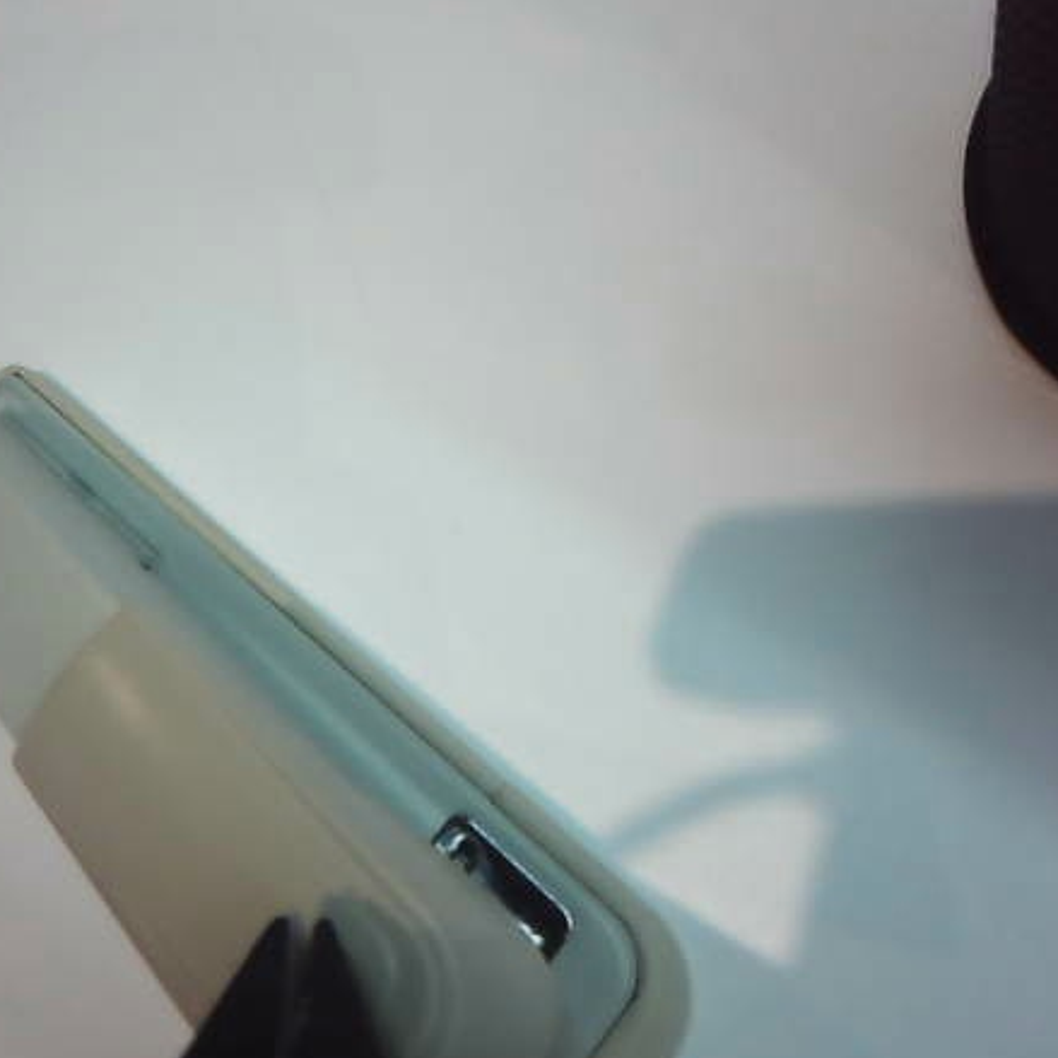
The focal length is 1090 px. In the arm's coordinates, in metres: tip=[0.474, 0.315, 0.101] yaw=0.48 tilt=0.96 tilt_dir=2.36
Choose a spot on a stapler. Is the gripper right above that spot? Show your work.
Stapler: pixel (273, 782)
Going straight down, the gripper lands at: (357, 936)
Offset right in the picture ≈ -0.011 m
Offset up in the picture ≈ 0.015 m
Picture right, in the arm's axes = (cos(yaw), sin(yaw)) = (cos(0.48), sin(0.48)) = (0.887, 0.462)
Picture up, in the arm's axes = (-sin(yaw), cos(yaw)) = (-0.462, 0.887)
Move = offset right × picture right + offset up × picture up = -0.011 × (0.887, 0.462) + 0.015 × (-0.462, 0.887) = (-0.017, 0.008) m
Target = tip + move = (0.474, 0.315) + (-0.017, 0.008) = (0.457, 0.323) m
Length of the move = √((-0.017)² + 0.008²) = 0.019 m
Lined up (within 0.02 m)? 0.019 < 0.02, so yes
